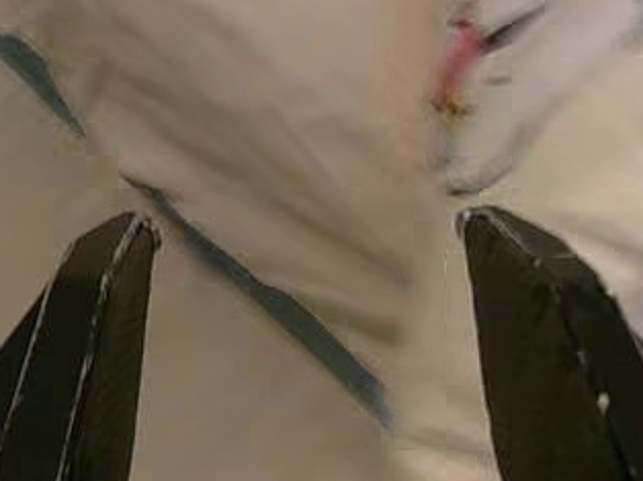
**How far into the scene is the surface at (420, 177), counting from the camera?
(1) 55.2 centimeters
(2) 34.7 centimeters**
2

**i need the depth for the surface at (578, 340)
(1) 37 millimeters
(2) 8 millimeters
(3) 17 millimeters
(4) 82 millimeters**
4

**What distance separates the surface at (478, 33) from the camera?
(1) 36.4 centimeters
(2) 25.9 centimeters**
2

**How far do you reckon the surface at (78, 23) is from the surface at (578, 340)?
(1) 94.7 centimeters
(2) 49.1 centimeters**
2

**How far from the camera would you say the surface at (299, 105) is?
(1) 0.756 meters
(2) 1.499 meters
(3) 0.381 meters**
3

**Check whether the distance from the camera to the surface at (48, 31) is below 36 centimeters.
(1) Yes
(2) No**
2

